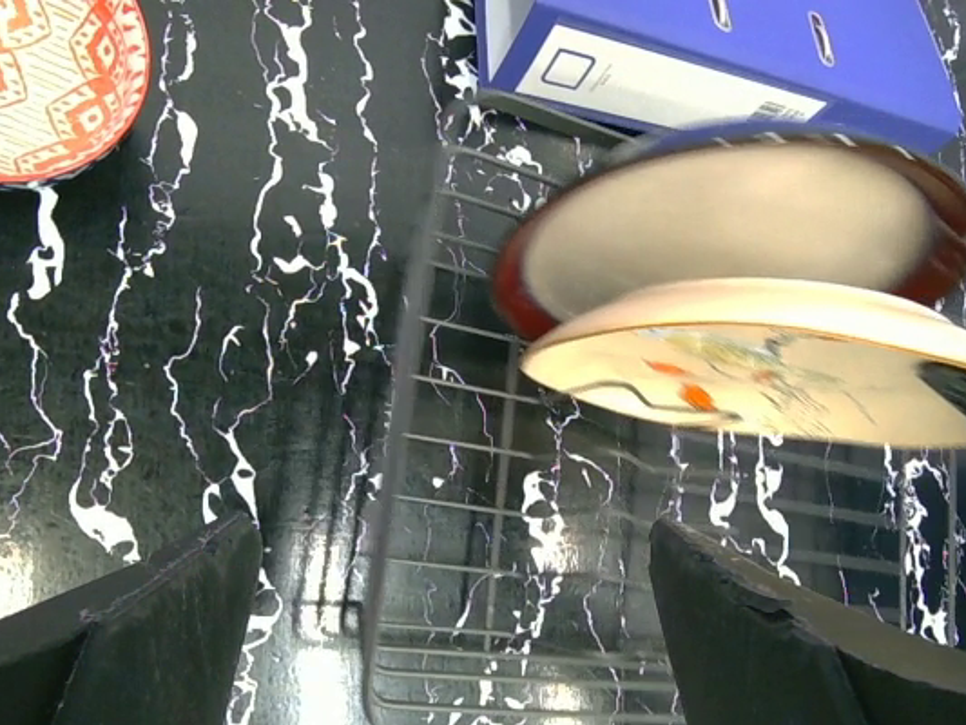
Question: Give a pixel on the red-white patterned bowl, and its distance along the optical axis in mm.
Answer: column 2, row 82, 301mm

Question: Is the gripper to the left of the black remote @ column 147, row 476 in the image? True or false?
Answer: I'd need a view that shows the black remote, and this one doesn't.

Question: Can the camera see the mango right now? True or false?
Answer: false

